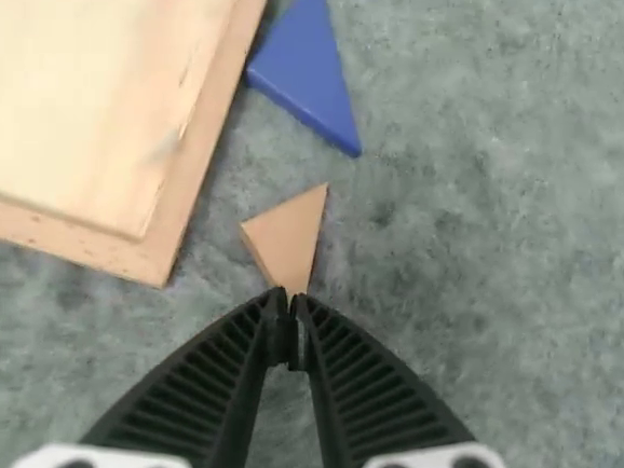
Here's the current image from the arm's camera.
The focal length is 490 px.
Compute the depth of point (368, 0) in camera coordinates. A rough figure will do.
8 inches

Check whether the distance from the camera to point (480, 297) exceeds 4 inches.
yes

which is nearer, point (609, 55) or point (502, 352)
point (502, 352)

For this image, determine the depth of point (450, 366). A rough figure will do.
7 inches

